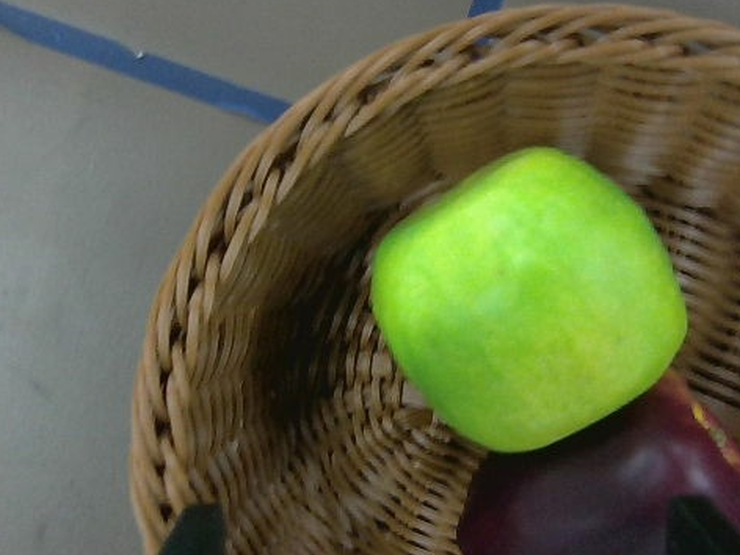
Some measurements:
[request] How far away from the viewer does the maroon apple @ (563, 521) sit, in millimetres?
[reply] 192
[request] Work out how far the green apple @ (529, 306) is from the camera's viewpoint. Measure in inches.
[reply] 7.0
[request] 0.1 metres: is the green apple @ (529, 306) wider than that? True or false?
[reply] false
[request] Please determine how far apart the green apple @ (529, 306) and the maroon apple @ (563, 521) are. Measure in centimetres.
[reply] 6.0
